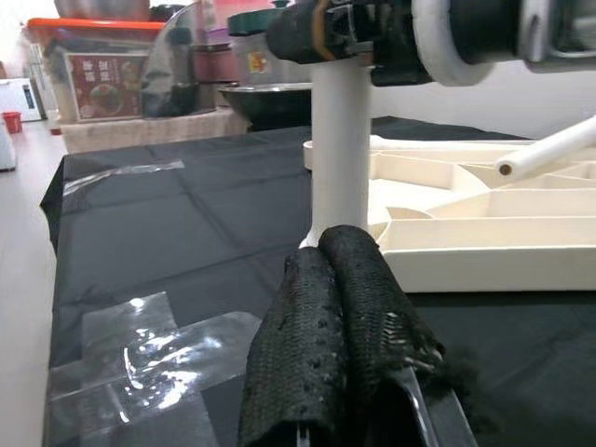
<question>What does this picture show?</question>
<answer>It shows a gripper with black textured fingers close to an upright white tube and a cream plastic piece on a black-covered table, with containers stacked behind.</answer>
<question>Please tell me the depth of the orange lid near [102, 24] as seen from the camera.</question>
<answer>96.5 cm</answer>
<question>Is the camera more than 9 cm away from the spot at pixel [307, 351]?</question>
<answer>No</answer>
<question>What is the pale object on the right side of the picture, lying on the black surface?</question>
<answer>It is a cream-colored plastic piece with raised ribs dividing it into sections, which looks like the underside of a small stool or table.</answer>
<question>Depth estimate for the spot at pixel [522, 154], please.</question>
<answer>35.4 cm</answer>
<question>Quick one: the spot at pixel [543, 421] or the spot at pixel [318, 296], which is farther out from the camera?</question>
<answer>The spot at pixel [543, 421]</answer>
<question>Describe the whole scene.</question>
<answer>A gripper with black mesh-covered fingers reaches over a table covered in black sheeting, with clear tape stuck on it. In front of it are an upright white tube and a ribbed cream plastic piece, with part of a black and white mechanical device above. Storage containers and bowls are stacked in the background on the left.</answer>
